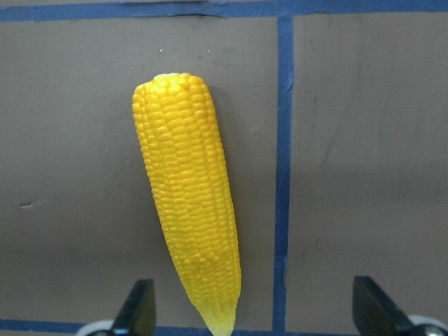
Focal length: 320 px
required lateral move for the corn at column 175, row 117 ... left
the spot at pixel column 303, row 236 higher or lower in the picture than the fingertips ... higher
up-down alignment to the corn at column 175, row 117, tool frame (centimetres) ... 8 up
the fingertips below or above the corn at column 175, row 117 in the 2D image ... below
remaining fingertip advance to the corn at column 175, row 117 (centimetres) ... 3
